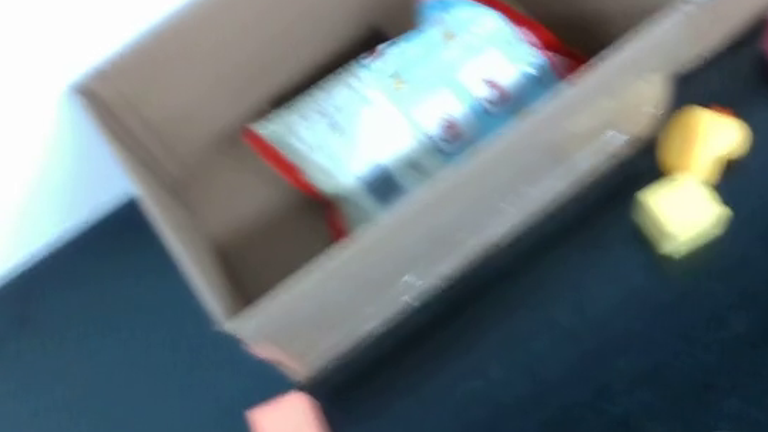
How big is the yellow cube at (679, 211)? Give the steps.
True size ≈ 5.3 cm
Edges: (658, 181), (704, 245)
Size in pixels = √((704 - 658)² + (245 - 181)²) = 79 px
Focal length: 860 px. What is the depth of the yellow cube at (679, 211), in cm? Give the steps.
Distance from the camera = focal length · true size / size in pixels = 860 · 5.3 / 79 = 57.7 cm
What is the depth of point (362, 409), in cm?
58.9
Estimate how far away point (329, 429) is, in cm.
58.9
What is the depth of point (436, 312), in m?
0.603
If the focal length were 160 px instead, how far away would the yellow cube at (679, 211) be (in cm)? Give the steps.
Distance from the camera = focal length · true size / size in pixels = 160 · 5.3 / 79 = 10.7 cm
